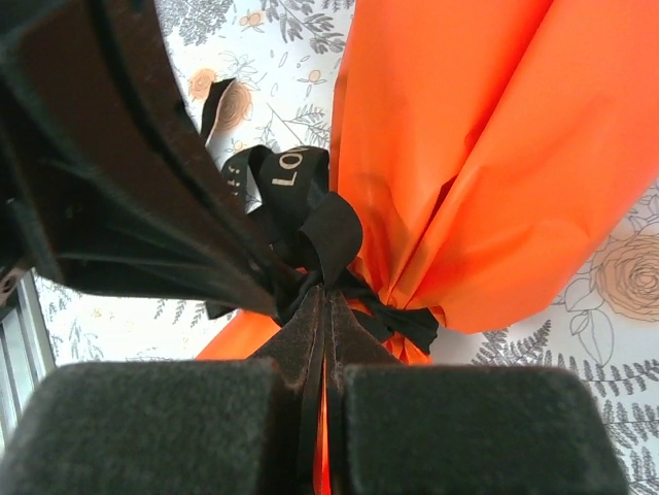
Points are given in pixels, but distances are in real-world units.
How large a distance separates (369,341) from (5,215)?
106mm

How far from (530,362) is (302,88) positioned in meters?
0.229

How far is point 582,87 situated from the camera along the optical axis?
13.5cm

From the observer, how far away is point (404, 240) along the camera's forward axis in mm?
170

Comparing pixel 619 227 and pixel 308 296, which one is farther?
pixel 619 227

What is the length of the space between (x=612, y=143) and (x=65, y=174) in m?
0.171

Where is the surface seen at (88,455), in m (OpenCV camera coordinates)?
(-0.018, 0.016, 0.030)

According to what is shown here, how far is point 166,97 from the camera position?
112 mm

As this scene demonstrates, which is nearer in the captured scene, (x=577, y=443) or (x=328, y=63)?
(x=577, y=443)

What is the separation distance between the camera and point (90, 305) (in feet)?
1.121

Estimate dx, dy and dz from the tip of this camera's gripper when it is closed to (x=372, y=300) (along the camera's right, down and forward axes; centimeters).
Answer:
(1.9, 0.4, 2.4)

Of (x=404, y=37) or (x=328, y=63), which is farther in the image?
(x=328, y=63)

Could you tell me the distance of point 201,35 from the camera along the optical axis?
1.159ft

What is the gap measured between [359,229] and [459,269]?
45 mm

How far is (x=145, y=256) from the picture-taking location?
13.3cm

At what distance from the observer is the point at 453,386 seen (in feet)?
0.109

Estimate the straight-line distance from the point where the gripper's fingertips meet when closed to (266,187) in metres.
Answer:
0.062

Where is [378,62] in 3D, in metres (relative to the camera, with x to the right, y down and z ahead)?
(0.019, -0.075, 0.164)

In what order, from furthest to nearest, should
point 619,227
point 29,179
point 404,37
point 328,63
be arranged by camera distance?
point 328,63, point 619,227, point 404,37, point 29,179

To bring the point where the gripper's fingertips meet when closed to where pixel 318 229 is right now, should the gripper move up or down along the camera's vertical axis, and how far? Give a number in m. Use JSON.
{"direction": "up", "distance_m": 0.025}

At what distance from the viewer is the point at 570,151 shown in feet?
0.468

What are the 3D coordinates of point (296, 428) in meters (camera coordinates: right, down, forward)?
(-0.005, 0.023, 0.051)

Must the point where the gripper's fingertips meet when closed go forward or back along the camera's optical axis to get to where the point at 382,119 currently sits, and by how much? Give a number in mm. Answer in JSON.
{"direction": "forward", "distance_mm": 21}

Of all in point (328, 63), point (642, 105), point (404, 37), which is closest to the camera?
point (642, 105)

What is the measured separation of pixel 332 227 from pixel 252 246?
0.105 ft

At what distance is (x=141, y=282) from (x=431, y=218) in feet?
0.379

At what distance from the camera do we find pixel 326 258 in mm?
150
